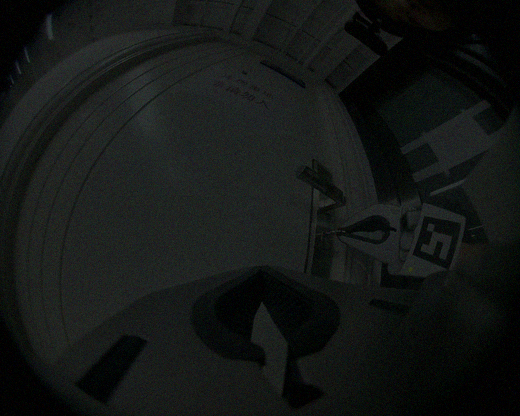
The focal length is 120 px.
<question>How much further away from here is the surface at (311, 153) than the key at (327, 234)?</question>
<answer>Just about 6.7cm.</answer>
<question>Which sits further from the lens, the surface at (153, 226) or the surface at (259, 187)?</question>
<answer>I'd go with the surface at (259, 187).</answer>
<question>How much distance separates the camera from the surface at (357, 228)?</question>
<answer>Somewhere near 18.5cm.</answer>
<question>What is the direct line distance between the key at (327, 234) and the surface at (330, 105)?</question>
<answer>I'd say 68.0cm.</answer>
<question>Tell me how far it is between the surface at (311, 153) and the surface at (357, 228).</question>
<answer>Approximately 23.0cm.</answer>
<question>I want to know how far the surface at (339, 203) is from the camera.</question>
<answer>Maybe 22.3cm.</answer>
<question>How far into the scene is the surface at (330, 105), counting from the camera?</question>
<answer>It's roughly 48.6cm from the lens.</answer>
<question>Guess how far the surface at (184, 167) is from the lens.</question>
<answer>It's 17.2cm away.</answer>
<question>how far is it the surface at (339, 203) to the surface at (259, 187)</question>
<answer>16.4cm</answer>
